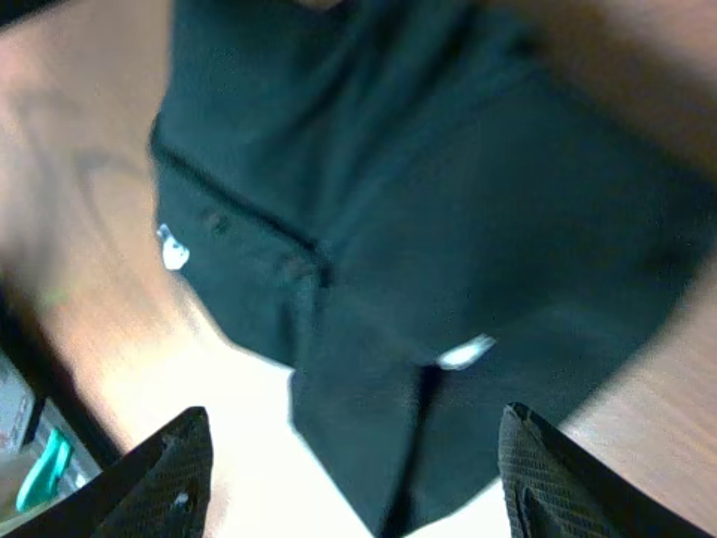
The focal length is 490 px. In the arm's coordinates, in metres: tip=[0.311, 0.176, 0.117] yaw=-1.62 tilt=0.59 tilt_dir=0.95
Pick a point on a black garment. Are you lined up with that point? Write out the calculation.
Black garment: at (411, 206)
Going straight down, the gripper lands at: (502, 317)
Offset right in the picture ≈ -0.016 m
Offset up in the picture ≈ 0.046 m
Picture right, in the arm's axes = (cos(yaw), sin(yaw)) = (cos(-1.62), sin(-1.62)) = (-0.049, -0.999)
Picture up, in the arm's axes = (-sin(yaw), cos(yaw)) = (0.999, -0.049)
Move = offset right × picture right + offset up × picture up = -0.016 × (-0.049, -0.999) + 0.046 × (0.999, -0.049) = (0.047, 0.014) m
Goal = tip + move = (0.311, 0.176) + (0.047, 0.014) = (0.358, 0.190) m
Length of the move = √(0.047² + 0.014²) = 0.049 m
Lined up (within 0.02 m)? 0.049 ≥ 0.02, so no
